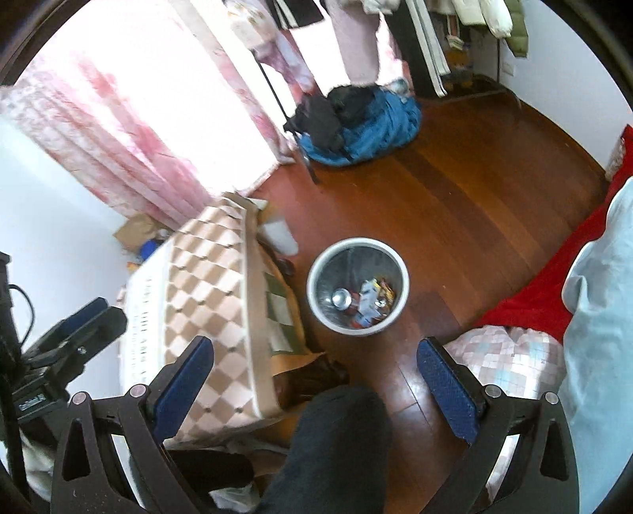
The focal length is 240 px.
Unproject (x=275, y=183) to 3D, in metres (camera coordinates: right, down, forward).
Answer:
(-0.208, -0.455, 1.242)

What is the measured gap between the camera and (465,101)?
1.036 metres

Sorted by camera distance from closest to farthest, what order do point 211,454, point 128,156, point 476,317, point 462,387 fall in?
point 462,387 < point 211,454 < point 476,317 < point 128,156

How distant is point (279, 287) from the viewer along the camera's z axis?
0.614 meters

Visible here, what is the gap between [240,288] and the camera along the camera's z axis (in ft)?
1.582

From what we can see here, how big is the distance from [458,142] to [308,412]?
1280 millimetres

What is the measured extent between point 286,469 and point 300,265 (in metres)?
0.773

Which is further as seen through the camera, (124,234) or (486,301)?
(124,234)

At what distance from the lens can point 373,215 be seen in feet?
3.116

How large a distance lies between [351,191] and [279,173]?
0.462m

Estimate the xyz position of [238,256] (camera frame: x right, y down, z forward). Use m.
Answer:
(-0.168, -0.028, 0.529)

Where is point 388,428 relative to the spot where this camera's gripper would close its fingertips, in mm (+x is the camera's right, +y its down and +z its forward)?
(120, 223, 195)

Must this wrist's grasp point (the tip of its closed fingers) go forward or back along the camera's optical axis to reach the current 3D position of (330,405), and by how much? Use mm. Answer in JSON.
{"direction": "forward", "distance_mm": 192}

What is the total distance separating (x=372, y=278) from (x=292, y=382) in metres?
0.443

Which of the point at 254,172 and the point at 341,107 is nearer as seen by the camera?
the point at 341,107

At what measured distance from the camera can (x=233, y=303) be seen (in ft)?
1.559

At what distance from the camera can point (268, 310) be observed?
1.596 ft

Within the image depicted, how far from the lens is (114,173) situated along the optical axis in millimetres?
736

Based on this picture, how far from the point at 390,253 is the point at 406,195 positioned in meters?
0.489

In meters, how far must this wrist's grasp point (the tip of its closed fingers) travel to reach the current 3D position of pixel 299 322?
0.505

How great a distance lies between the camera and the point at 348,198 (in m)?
1.030

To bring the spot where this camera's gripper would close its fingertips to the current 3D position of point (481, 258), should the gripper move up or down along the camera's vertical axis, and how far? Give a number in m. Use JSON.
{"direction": "up", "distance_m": 0.073}

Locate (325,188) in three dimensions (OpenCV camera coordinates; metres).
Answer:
(0.052, -0.375, 1.098)

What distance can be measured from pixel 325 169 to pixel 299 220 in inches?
12.49

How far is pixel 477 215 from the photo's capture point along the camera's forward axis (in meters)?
0.786

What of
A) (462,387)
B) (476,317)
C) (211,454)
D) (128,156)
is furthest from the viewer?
(128,156)

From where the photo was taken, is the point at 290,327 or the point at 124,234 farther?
the point at 124,234
